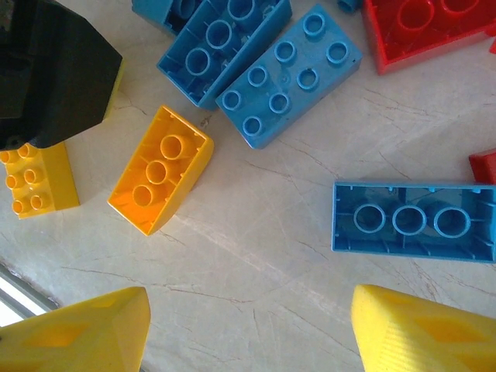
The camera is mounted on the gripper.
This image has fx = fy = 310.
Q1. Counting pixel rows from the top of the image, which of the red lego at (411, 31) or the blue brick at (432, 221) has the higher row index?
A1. The blue brick.

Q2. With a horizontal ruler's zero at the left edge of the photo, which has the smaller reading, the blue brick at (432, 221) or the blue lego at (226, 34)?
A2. The blue lego.

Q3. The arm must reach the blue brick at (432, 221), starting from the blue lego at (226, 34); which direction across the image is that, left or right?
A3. Right.

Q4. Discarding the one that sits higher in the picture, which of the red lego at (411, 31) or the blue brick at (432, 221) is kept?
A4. The blue brick.

